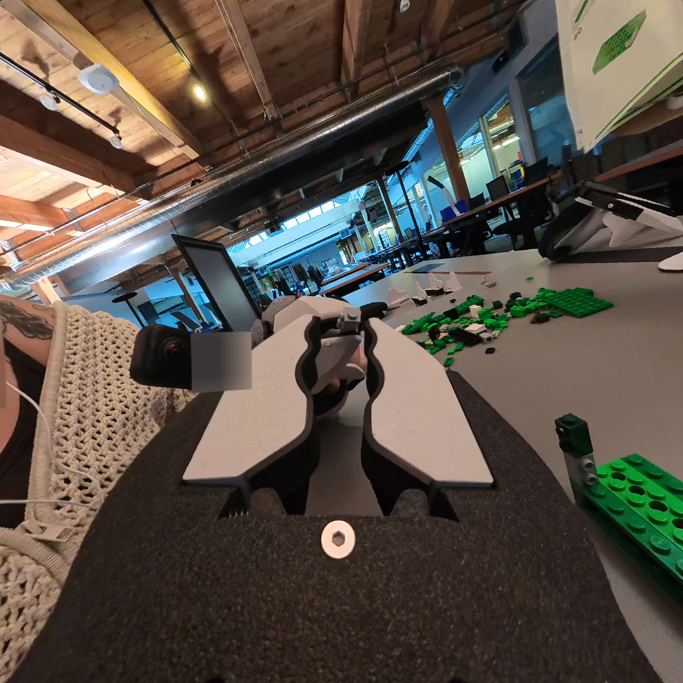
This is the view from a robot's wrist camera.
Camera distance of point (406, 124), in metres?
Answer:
4.83 m, roughly.
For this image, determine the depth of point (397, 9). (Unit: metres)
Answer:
3.44 m, roughly.
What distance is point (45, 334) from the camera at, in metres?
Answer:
Somewhere near 0.29 m.
